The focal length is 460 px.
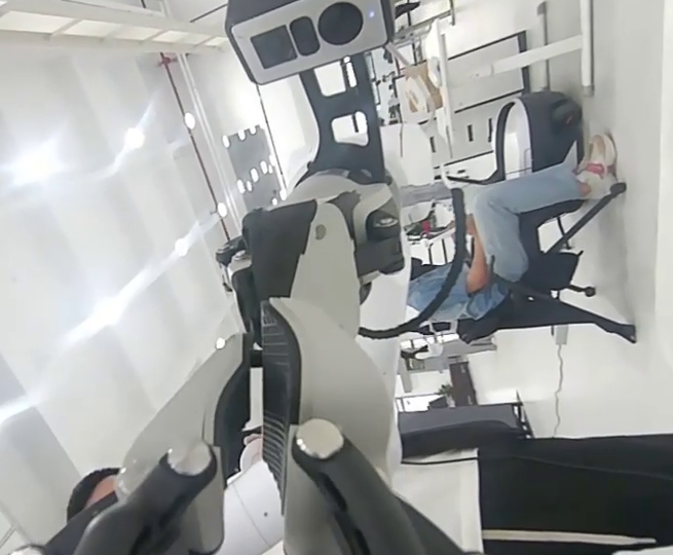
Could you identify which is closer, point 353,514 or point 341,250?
point 353,514

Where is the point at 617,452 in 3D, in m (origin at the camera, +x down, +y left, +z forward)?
(0.260, -0.394, 0.723)

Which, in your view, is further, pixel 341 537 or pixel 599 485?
pixel 599 485

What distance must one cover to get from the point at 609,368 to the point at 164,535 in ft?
10.56

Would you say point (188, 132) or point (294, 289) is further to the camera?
point (188, 132)

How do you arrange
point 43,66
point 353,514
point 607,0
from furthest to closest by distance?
1. point 43,66
2. point 607,0
3. point 353,514

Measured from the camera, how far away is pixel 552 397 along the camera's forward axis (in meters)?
3.99

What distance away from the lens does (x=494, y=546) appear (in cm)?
66.8

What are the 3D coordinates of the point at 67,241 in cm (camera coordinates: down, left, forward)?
(-44.3, 327.2, 510.5)

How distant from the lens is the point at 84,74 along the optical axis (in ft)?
18.87

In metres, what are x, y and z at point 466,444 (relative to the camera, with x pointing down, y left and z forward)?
(0.284, -0.210, 0.788)

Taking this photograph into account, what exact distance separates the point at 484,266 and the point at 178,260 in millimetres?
5215

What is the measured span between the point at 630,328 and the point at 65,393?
5160 millimetres

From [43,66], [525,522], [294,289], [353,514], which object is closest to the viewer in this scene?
[353,514]

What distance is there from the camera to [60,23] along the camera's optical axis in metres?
5.24

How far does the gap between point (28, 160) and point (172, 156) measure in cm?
234.5

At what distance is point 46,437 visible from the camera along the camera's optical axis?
441.1 centimetres

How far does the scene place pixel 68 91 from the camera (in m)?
5.48

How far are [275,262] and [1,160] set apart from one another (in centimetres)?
587.8

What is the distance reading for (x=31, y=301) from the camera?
4545mm

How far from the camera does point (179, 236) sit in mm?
6779

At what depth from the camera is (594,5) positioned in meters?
2.45

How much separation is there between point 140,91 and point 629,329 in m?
6.59
